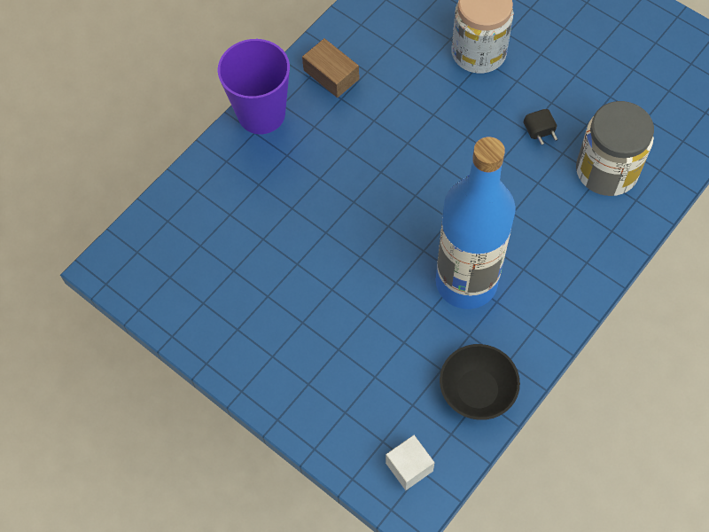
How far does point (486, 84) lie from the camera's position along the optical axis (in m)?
1.46

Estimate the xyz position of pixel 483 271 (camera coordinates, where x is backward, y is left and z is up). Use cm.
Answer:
(-122.9, -14.4, -0.6)

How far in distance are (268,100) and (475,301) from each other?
1.157ft

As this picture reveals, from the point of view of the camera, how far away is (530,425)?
79.94 inches

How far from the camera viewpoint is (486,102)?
4.753 ft

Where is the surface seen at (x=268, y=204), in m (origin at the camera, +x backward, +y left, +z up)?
(-1.389, 0.108, 0.078)

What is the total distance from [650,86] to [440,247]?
424 mm

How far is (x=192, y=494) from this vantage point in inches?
78.23

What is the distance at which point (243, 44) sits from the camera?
137.5 cm

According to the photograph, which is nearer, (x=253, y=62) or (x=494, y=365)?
(x=494, y=365)

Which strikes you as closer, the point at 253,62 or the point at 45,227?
the point at 253,62

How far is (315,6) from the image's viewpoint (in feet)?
8.07

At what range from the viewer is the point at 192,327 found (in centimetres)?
131.8

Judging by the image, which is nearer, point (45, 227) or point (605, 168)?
point (605, 168)

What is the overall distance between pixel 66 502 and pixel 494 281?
106.6 cm

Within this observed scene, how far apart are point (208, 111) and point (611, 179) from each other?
120.2 cm

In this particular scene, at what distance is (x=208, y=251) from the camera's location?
1362 mm

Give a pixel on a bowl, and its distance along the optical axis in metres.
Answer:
(479,381), 1.277 metres

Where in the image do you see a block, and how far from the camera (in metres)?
(409,462), 1.202 metres
